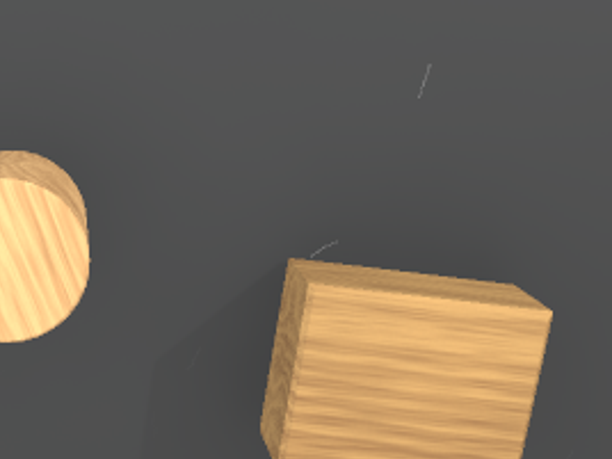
The cylinder near (5, 247) or the block near (403, 375): which one is farther away from the camera?

the block

how far the block near (403, 375) from the cylinder near (5, 247)

3.9 inches

Estimate depth: the spot at pixel (455, 14).

11.1 inches

Depth to the spot at pixel (268, 211), please.

11.2 inches

depth of the spot at pixel (277, 256)

11.3 inches

